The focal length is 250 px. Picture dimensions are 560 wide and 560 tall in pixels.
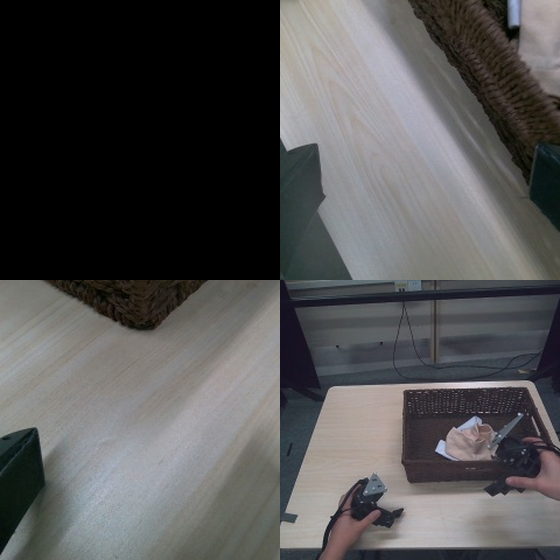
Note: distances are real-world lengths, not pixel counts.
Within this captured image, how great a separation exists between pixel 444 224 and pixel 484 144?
0.076 meters

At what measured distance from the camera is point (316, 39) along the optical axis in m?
0.240

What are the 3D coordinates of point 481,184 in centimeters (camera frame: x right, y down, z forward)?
(5.1, 3.8, 21.6)

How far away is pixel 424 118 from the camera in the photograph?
224 mm

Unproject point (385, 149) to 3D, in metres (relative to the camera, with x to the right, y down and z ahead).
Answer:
(-0.031, 0.009, 0.225)

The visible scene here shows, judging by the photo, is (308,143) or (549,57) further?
(308,143)

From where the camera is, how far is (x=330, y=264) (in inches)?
12.18

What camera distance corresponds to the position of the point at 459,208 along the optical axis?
21.6 centimetres

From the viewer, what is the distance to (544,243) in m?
0.208

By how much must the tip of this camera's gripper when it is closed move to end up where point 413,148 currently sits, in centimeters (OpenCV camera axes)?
(-0.7, -0.1, 11.0)

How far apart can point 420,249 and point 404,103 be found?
12.7 cm

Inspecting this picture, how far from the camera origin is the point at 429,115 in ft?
0.735

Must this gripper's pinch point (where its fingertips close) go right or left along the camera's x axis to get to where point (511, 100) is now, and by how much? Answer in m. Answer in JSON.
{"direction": "right", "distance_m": 0.046}

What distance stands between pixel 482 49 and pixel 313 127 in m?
0.171

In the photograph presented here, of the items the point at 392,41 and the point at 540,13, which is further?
the point at 392,41

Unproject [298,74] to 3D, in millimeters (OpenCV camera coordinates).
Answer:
(-119, -64, 238)

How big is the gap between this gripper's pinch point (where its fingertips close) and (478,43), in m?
0.064

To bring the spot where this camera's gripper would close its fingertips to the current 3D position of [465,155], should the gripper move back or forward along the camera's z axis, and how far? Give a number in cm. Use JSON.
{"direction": "forward", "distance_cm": 10.6}

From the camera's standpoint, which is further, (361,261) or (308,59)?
(308,59)

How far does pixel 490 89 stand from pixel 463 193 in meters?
0.095

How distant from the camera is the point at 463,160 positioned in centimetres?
21.9

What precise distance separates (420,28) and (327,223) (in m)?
0.197

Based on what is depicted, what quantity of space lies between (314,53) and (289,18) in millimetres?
48

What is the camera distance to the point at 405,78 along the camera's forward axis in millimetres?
229

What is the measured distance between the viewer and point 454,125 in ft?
0.727
